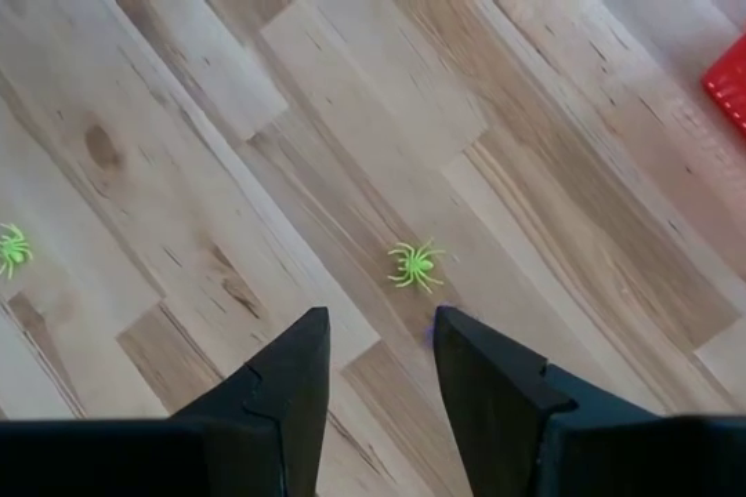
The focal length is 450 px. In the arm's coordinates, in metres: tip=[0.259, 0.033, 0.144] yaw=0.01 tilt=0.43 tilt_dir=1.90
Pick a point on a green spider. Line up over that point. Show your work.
Green spider: at (416, 265)
Spot straight below the gripper: (400, 292)
Error right in the image ~ 0.009 m
Error up in the image ~ 0.016 m
Image right, in the arm's axes = (cos(yaw), sin(yaw)) = (cos(0.01), sin(0.01)) = (1.000, 0.010)
Image up, in the arm's axes = (-sin(yaw), cos(yaw)) = (-0.010, 1.000)
Move = error right * image right + error up * image up = 0.009 * (1.000, 0.010) + 0.016 * (-0.010, 1.000) = (0.009, 0.016) m
New position = tip + move = (0.259, 0.033) + (0.009, 0.016) = (0.268, 0.049) m
Distance to move = sqrt(0.009**2 + 0.016**2) = 0.018 m
Lined up before moving (within 0.02 m)? 0.018 < 0.02, so yes
